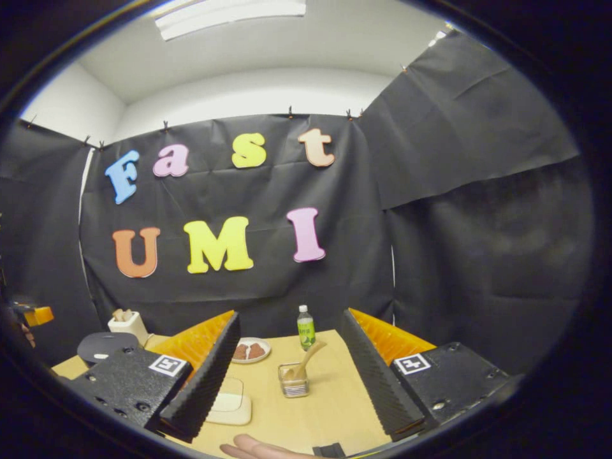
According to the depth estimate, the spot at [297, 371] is 406 mm from the camera.
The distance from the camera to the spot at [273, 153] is 1056 mm.
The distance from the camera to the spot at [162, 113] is 1155 mm.
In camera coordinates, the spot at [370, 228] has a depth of 1045 mm.
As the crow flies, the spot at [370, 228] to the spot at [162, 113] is 1947 mm.
